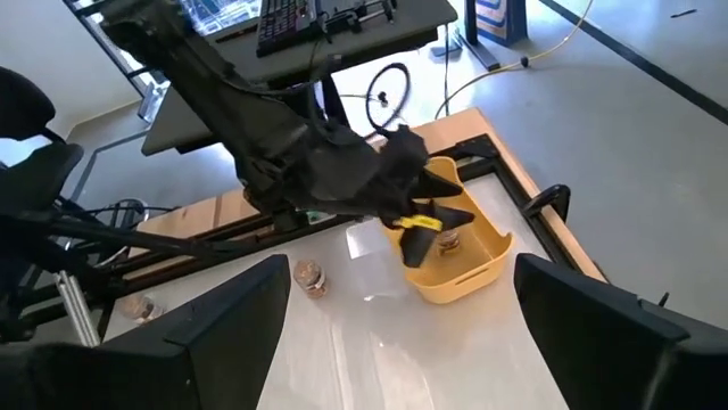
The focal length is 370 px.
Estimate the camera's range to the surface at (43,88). 9.9 ft
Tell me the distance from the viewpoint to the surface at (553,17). 8.3 ft
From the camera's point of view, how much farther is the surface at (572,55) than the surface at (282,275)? 6.9 ft
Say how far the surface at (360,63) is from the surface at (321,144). 1.7 ft
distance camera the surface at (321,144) 1.1 ft
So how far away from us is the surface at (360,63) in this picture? 2.6 ft
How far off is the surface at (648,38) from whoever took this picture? 7.0 ft
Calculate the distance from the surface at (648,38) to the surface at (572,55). 1.3 ft
